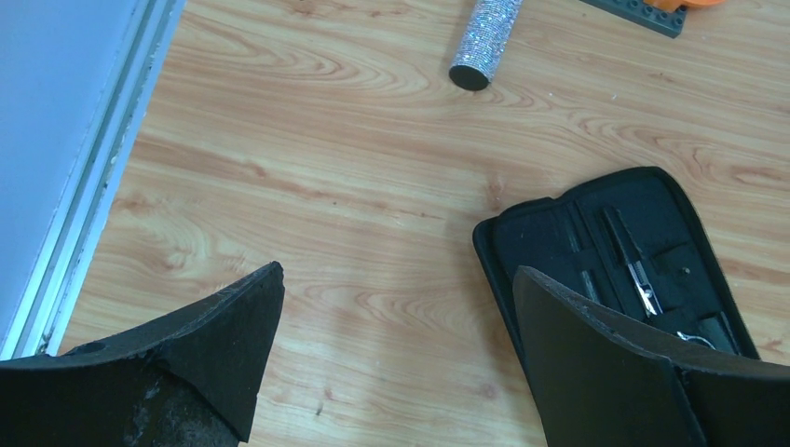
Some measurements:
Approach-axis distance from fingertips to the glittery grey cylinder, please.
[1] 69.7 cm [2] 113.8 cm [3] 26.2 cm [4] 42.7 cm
3
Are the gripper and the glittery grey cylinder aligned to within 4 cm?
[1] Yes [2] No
2
